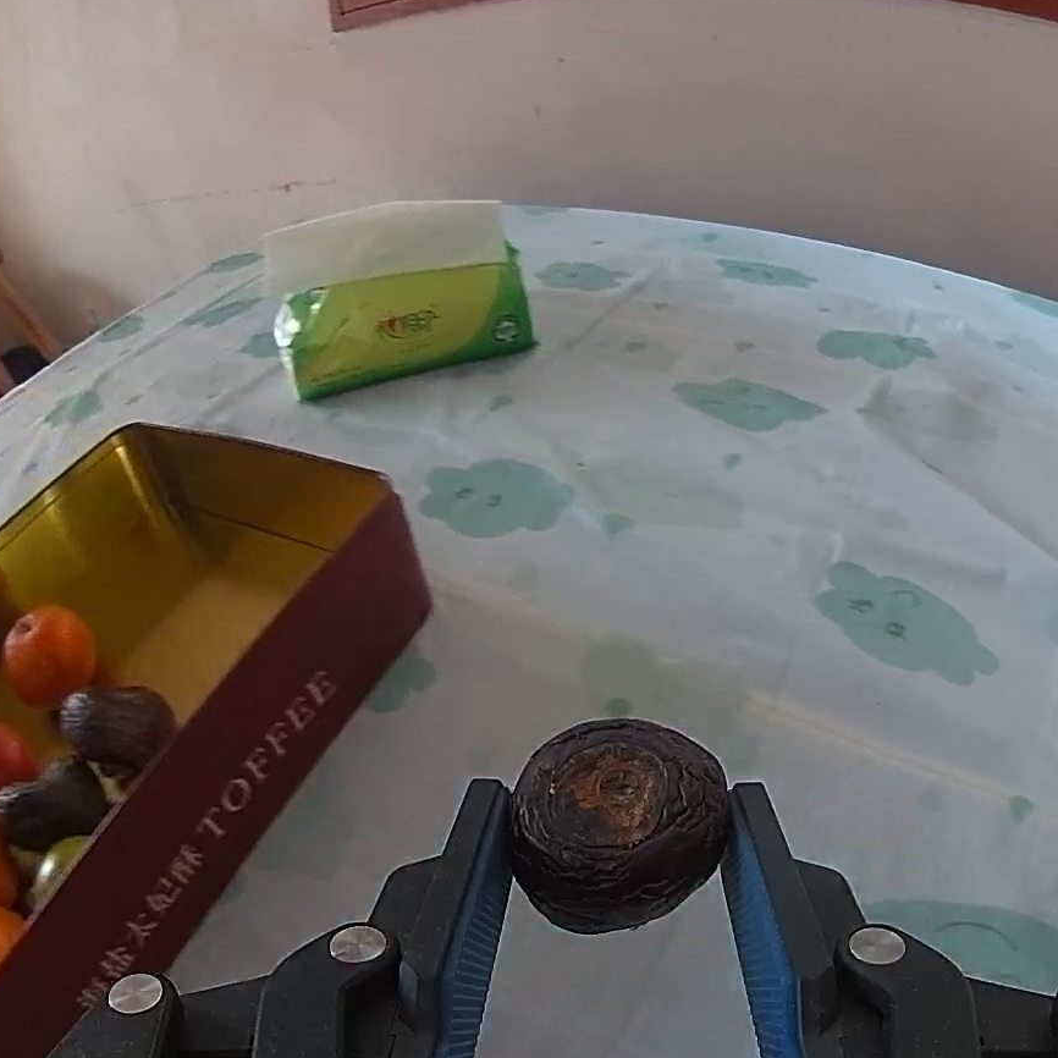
If someone looked at this image through the back of the sheet, on which side of the dark wrinkled fruit at column 620, row 828 would they see the green tissue pack, right or left?
1: left
2: right
2
After rotating the photo 90 degrees counterclockwise, is the green tissue pack higher or lower than the dark wrinkled fruit at column 620, row 828?
1: higher
2: lower
2
Two boxes are each made to snugly fit one item, the green tissue pack or the dark wrinkled fruit at column 620, row 828. Which box is made for the dark wrinkled fruit at column 620, row 828, the bigger box or the smaller box?
1: the smaller box
2: the bigger box
1
If a slot were just wide enough for the green tissue pack to pass through, could the dark wrinkled fruit at column 620, row 828 pass through it too?
1: yes
2: no
1
Turn the image a quarter turn anticlockwise: which of the dark wrinkled fruit at column 620, row 828 or the green tissue pack is then nearer the left-hand edge?
1: the green tissue pack
2: the dark wrinkled fruit
1
